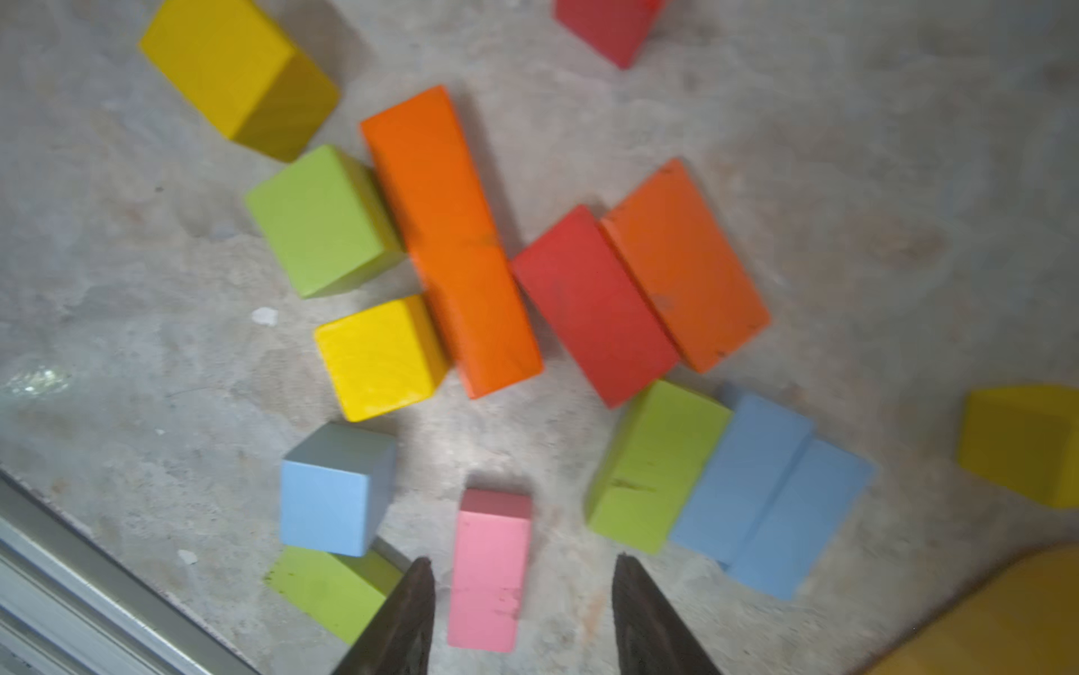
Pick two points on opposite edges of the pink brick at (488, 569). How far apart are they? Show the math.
Real size ≈ 2.9 cm
Edges: (452, 566), (525, 574)
Apparent size = √((525 − 452)² + (574 − 566)²) = 73 px
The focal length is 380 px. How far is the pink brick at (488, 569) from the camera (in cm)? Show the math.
Distance from the camera = focal length × real size / apparent size = 380 × 2.9 / 73 = 15.1 cm
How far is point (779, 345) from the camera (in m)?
0.144
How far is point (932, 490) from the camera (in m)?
0.155
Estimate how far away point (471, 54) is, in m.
0.126
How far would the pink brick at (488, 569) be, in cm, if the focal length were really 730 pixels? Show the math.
Distance from the camera = focal length × real size / apparent size = 730 × 2.9 / 73 = 29.0 cm
